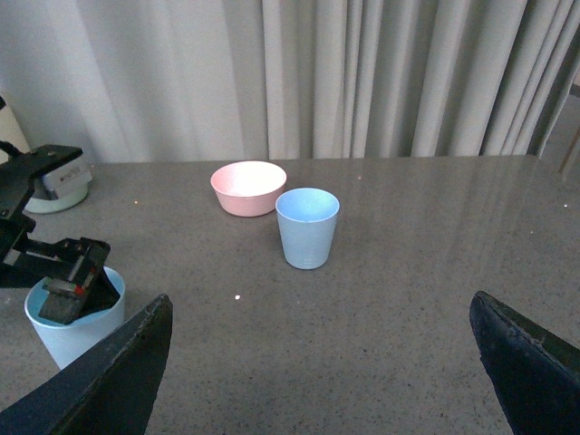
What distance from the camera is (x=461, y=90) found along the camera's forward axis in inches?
26.73

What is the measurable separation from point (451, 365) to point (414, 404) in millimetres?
60

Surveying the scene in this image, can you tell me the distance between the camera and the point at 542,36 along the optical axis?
58.4 cm

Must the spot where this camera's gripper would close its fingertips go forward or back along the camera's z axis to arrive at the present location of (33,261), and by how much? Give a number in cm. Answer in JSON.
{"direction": "forward", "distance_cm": 16.7}

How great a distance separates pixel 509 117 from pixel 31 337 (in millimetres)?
817

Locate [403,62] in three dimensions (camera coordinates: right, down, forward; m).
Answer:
(0.201, -0.283, 0.634)

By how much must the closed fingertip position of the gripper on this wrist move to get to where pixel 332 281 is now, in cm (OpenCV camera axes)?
(4.3, 4.9, 33.6)

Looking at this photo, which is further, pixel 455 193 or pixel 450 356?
pixel 455 193

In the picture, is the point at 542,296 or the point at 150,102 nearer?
the point at 542,296

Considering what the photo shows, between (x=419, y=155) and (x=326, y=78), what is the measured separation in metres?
0.26

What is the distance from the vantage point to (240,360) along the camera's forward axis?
346mm

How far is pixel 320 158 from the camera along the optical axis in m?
0.74

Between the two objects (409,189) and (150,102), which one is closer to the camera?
(409,189)

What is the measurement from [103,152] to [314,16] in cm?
47.8

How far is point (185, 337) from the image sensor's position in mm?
368

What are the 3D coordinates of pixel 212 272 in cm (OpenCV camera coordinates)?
(-9.7, 6.3, 45.0)

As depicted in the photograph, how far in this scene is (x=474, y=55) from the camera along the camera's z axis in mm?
635

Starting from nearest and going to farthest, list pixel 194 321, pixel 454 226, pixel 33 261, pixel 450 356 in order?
pixel 33 261
pixel 450 356
pixel 194 321
pixel 454 226

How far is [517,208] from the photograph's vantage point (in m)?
0.57

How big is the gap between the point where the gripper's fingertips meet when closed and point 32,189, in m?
0.25

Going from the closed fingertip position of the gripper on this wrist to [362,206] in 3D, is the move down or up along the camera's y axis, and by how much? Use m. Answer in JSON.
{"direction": "up", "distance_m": 0.048}

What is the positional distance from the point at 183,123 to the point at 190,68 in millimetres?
114

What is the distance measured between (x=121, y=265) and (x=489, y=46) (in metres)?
0.68

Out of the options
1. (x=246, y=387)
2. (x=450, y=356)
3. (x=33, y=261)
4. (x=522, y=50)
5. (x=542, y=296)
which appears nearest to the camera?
(x=33, y=261)

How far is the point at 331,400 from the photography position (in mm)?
313

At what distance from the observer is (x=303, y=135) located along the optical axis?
72.4cm

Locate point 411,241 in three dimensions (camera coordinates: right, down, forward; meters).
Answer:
(0.170, 0.027, 0.503)
